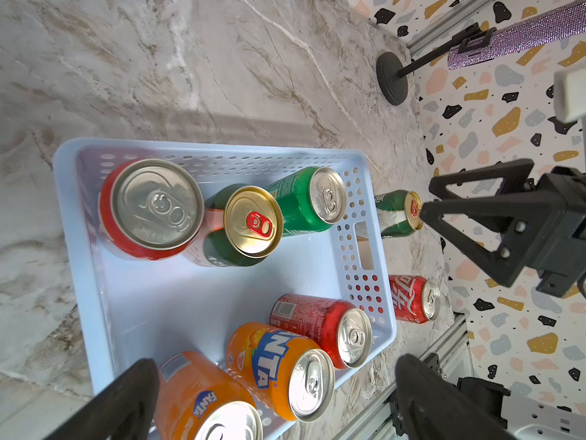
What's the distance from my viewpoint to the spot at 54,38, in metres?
0.214 m

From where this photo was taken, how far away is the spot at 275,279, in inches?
13.0 in

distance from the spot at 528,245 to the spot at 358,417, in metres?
0.371 m

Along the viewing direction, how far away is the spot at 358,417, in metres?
0.406 m

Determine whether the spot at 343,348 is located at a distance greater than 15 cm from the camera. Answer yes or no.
yes

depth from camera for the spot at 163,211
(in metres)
0.150 m

